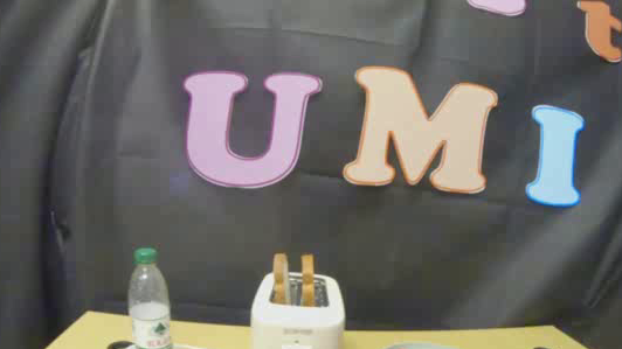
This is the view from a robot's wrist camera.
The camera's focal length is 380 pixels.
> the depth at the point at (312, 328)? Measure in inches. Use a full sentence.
The distance from the camera to the point at (312, 328) is 16 in.
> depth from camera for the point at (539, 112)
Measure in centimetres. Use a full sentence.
In camera coordinates, the point at (539, 112) has a depth of 82 cm.
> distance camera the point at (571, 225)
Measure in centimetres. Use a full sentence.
Seen from the camera, the point at (571, 225) lies at a depth of 80 cm.
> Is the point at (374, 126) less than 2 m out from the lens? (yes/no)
Yes.
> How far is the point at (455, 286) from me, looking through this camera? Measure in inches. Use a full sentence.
Seen from the camera, the point at (455, 286) lies at a depth of 32 in.
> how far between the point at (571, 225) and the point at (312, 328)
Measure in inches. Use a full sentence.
distance from the point at (571, 225) to the point at (312, 328) is roughly 30 in
